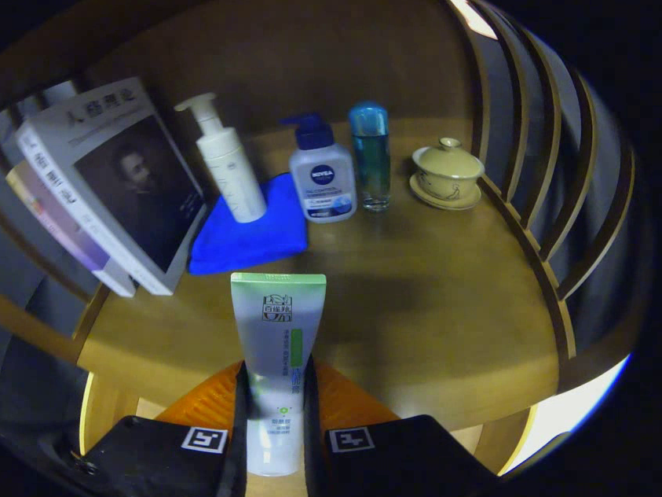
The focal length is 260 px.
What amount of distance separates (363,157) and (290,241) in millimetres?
124

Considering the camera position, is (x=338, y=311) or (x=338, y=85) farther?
(x=338, y=85)

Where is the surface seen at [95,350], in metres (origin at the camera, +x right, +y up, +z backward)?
(-0.287, -0.147, -0.194)

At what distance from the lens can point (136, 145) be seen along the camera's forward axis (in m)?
0.19

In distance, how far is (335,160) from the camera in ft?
0.76

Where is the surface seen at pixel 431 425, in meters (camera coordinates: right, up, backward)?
(0.039, -0.066, -0.062)

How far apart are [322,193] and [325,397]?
0.711 ft

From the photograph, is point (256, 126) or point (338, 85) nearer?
point (338, 85)

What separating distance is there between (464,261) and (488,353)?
10.7 centimetres

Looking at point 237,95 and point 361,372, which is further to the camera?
point 237,95

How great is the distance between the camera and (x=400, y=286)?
229 millimetres

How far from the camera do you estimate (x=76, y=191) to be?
0.411ft

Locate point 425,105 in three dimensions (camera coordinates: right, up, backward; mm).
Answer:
(135, 212, -272)

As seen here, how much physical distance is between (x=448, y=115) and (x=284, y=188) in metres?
0.26

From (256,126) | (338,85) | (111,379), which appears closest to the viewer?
(111,379)

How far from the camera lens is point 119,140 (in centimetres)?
16.8

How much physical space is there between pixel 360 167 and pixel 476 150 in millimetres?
194

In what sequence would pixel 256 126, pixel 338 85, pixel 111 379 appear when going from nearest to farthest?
pixel 111 379 → pixel 338 85 → pixel 256 126

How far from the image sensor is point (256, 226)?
0.28m

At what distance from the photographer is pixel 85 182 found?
134 millimetres

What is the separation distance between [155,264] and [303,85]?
0.976ft

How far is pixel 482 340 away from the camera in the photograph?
7.00 inches

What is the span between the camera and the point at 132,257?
0.636ft
